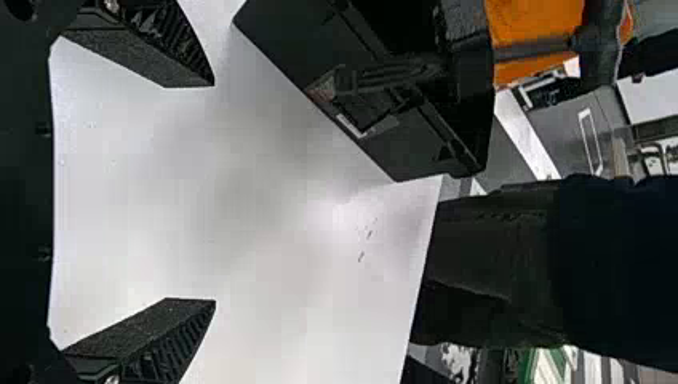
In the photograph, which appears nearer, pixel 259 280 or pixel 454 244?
pixel 259 280

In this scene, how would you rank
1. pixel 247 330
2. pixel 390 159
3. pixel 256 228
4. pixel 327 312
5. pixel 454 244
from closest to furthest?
1. pixel 247 330
2. pixel 256 228
3. pixel 327 312
4. pixel 390 159
5. pixel 454 244

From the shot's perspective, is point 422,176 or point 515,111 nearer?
point 422,176

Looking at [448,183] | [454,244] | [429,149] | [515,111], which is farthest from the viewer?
[515,111]

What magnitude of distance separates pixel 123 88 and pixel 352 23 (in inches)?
8.87

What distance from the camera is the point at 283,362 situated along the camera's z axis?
0.37 m

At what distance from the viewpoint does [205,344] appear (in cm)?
32.0

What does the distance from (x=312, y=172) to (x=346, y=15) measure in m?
0.19

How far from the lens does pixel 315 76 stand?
43.2 cm

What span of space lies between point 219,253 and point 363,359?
239 mm

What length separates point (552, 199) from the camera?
0.70 metres

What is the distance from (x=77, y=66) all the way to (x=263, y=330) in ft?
0.97

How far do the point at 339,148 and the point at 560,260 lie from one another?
1.514 feet

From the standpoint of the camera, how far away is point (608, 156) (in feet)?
20.73

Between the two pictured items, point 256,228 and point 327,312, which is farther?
point 327,312

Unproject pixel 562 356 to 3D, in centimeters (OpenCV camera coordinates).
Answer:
(153.3, 116.6, 242.4)

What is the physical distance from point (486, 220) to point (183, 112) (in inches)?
25.40

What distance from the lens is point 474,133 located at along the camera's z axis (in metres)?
0.53

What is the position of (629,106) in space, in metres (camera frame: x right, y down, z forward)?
(5.677, -1.679, 6.862)

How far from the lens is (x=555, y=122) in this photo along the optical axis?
441.3 cm

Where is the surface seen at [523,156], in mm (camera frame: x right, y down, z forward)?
(1736, -335, 3350)

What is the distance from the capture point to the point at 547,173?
12.332 ft

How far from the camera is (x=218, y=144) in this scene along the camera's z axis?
36.8cm
